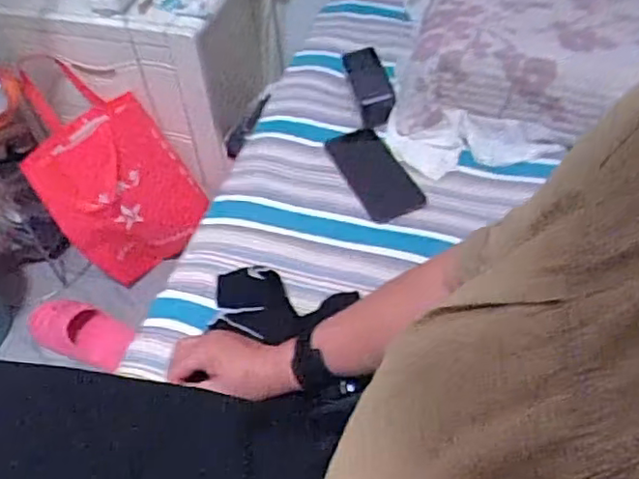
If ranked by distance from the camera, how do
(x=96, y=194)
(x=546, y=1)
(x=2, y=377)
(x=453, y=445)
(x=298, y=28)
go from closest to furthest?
(x=453, y=445) < (x=2, y=377) < (x=546, y=1) < (x=96, y=194) < (x=298, y=28)

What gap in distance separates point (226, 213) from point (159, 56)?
58.4 centimetres

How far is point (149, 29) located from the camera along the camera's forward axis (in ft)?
3.950

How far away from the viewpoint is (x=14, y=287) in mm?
1356

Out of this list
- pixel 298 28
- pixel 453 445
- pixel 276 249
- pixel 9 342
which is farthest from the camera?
pixel 298 28

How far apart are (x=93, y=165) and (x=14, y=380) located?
794 millimetres

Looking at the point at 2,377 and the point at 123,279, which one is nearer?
the point at 2,377

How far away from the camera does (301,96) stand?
0.985m

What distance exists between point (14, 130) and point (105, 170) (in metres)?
0.483

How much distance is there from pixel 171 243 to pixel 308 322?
0.756m

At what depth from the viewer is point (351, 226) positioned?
2.605 feet

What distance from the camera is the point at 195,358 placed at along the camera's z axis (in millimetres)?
606

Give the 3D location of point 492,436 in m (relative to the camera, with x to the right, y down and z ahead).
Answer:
(0.065, 0.074, 0.234)

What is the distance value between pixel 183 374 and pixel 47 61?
36.97 inches

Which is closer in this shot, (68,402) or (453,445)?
(453,445)

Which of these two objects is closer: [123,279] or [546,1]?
[546,1]

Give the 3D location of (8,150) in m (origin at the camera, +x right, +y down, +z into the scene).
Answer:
(-0.764, -0.219, 1.540)

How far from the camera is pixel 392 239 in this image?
775 millimetres

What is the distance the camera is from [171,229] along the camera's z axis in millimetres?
1326

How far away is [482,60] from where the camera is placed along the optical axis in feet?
2.879

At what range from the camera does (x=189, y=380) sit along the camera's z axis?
0.603 meters

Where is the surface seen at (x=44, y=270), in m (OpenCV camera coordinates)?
(-0.600, 0.069, 1.370)

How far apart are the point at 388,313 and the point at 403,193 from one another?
33.3 cm
